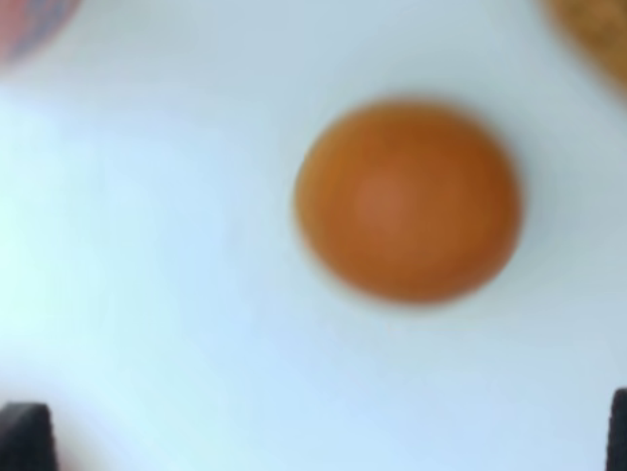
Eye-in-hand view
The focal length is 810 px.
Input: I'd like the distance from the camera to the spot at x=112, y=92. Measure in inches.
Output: Roughly 10.0 inches
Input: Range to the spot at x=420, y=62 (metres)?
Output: Roughly 0.257 metres
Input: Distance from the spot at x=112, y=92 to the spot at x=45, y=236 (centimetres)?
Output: Roughly 5.1 centimetres
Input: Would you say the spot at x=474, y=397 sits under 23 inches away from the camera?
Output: Yes
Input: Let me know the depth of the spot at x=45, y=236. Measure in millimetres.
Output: Roughly 259 millimetres
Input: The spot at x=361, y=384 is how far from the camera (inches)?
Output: Roughly 10.6 inches
